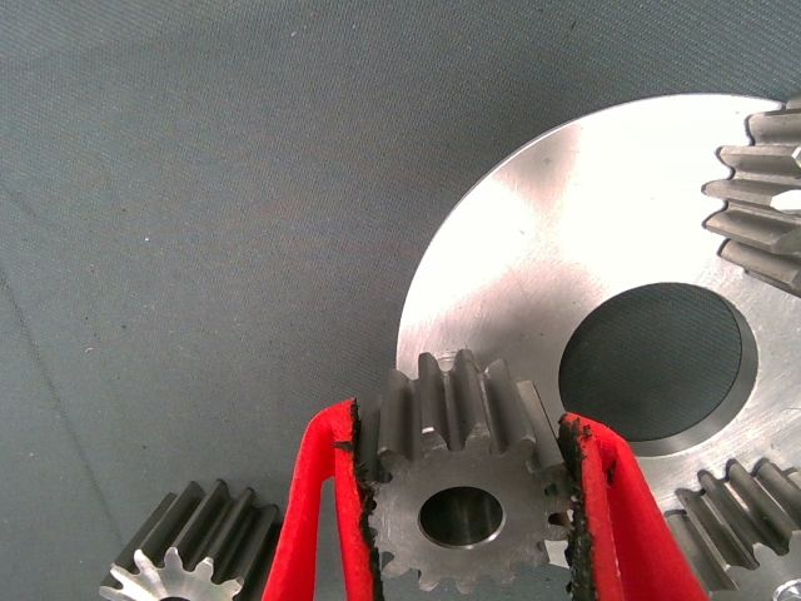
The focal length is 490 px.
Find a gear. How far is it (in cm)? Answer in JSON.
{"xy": [462, 507], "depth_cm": 9.1}
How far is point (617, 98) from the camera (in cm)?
12.0
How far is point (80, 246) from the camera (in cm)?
14.1
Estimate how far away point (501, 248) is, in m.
0.124
